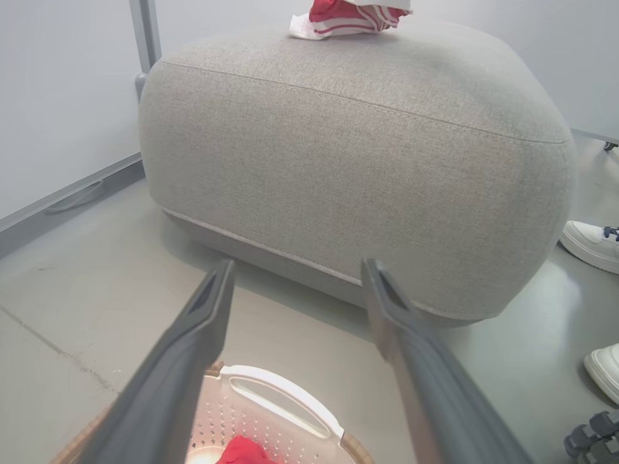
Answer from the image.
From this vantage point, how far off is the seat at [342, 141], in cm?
About 33.1 centimetres
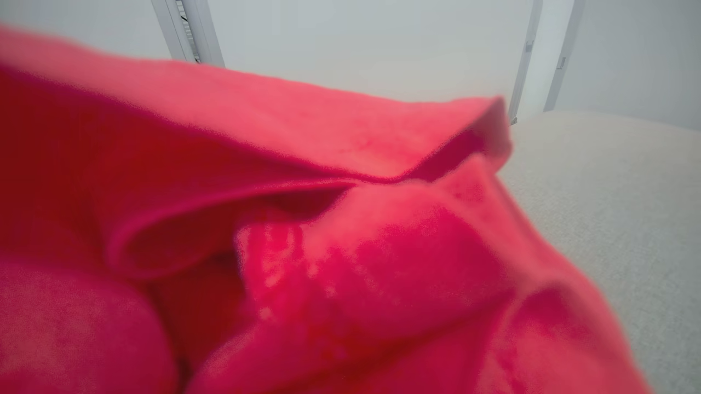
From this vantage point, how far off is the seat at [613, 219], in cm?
About 27.1 centimetres
